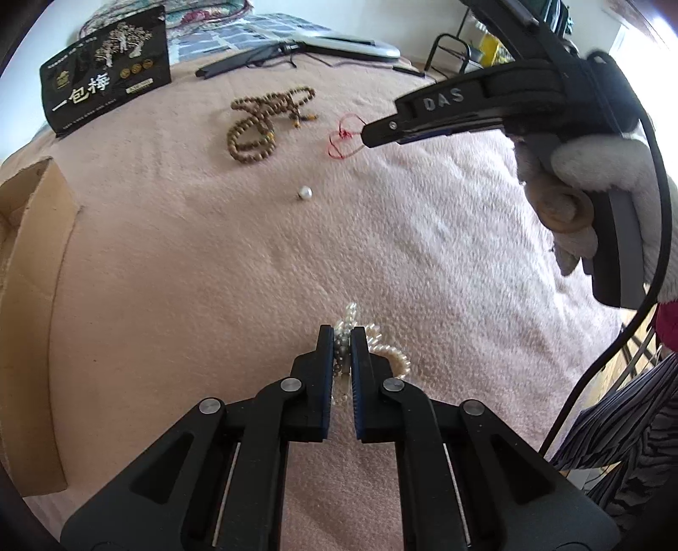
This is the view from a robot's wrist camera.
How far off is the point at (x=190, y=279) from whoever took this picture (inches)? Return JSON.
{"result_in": 6}
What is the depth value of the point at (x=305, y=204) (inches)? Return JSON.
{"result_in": 7}
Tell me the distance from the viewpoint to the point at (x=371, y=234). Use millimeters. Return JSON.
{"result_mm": 181}
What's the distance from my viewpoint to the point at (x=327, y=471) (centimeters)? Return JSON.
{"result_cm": 11}
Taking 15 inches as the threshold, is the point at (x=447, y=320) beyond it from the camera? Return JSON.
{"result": false}
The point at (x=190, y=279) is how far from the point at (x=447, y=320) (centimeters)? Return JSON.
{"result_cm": 16}
